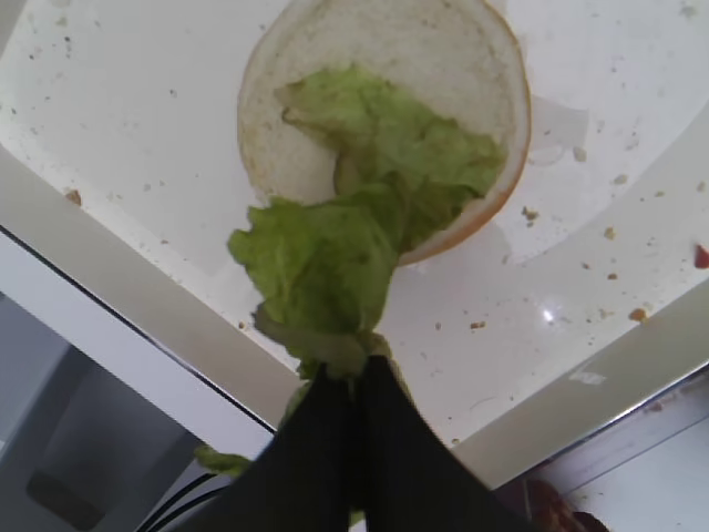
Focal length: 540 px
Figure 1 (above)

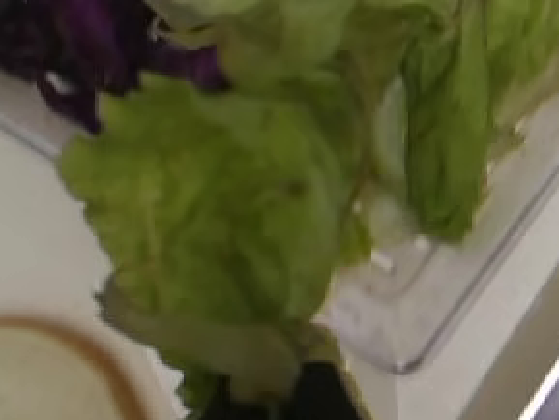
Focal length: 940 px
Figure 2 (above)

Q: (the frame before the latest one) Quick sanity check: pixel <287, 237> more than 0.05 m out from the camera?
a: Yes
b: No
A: a
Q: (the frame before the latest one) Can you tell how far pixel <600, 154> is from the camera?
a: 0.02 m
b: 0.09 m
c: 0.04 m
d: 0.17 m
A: d
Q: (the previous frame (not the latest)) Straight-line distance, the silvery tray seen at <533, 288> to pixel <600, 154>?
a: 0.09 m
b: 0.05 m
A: b
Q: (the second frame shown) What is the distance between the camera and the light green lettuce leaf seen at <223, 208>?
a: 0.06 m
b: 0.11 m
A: b
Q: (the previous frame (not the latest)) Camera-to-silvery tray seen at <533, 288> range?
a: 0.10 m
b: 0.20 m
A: b
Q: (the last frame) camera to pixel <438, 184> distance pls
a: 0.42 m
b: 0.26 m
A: b
